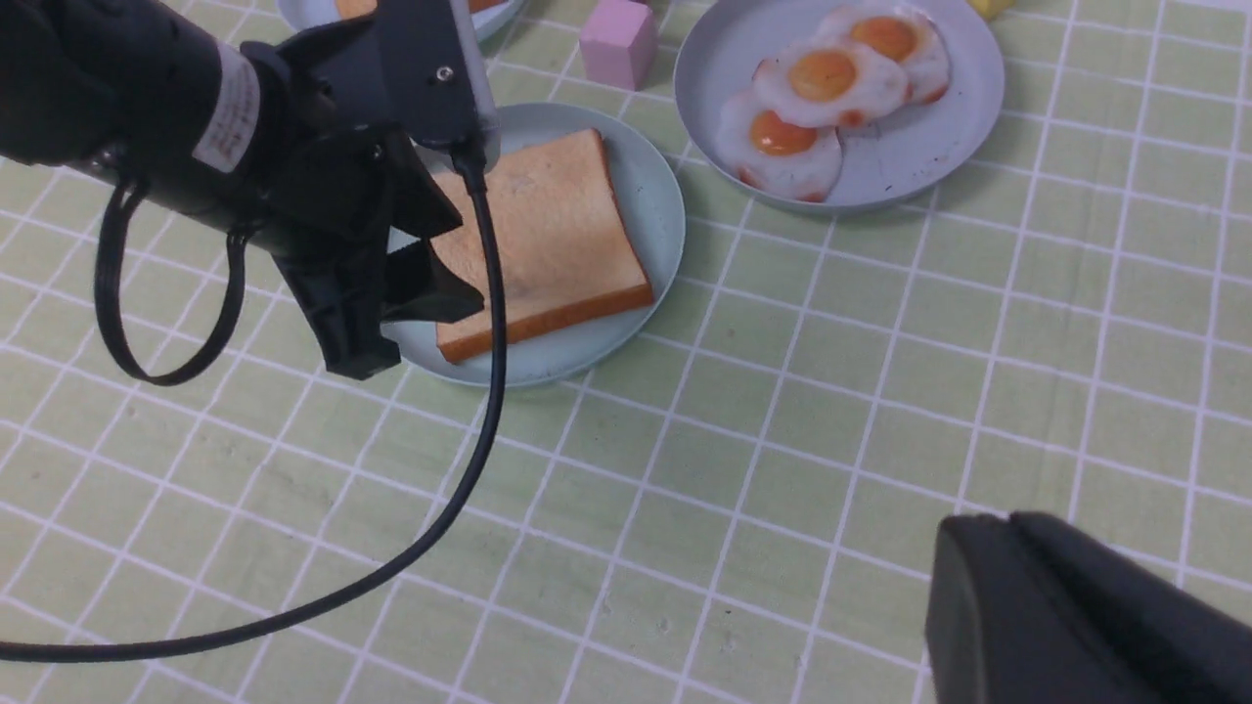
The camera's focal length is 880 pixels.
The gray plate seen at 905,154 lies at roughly 19.9 inches from the camera.
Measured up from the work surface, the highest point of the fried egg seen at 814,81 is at 0.9 inches.
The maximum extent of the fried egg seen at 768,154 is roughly 3.1 inches.
